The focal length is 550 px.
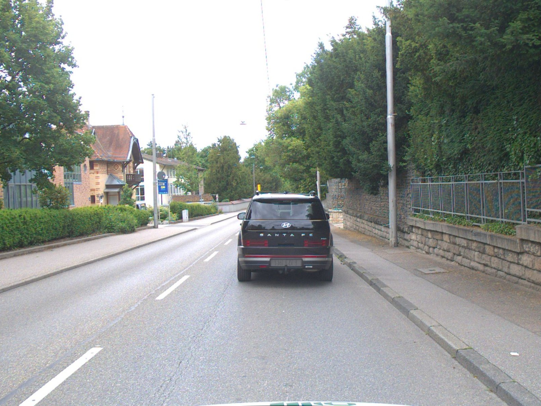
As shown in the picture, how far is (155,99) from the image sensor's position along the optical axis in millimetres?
38671

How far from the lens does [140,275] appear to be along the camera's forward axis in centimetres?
1260

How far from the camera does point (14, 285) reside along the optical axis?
1190 cm

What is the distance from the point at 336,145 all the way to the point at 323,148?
11.6ft

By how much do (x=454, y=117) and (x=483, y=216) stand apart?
2139mm

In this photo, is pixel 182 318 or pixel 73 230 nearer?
pixel 182 318

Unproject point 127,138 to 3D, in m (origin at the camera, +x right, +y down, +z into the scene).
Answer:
(-17.13, -7.36, 65.77)

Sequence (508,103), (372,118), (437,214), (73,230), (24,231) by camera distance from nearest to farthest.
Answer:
(508,103), (437,214), (372,118), (24,231), (73,230)

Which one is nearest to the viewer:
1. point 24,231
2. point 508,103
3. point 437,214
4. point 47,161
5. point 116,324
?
point 116,324

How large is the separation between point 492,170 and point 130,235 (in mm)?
23803

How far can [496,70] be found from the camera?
791cm

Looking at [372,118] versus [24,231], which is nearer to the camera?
[372,118]

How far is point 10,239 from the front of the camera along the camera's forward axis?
1832 cm

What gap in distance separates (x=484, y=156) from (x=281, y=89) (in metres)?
56.0

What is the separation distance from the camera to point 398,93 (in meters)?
18.0

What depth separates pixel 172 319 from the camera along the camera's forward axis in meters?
7.50

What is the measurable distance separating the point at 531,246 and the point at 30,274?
37.4 feet

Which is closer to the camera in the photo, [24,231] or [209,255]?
[209,255]

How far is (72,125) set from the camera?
23.3 m

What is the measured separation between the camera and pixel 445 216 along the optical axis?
12.8m

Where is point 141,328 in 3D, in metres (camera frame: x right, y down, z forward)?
(-1.63, 1.51, 6.96)

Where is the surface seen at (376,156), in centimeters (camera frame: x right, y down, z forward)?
(331, -138, 1695)

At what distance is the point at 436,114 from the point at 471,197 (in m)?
2.71
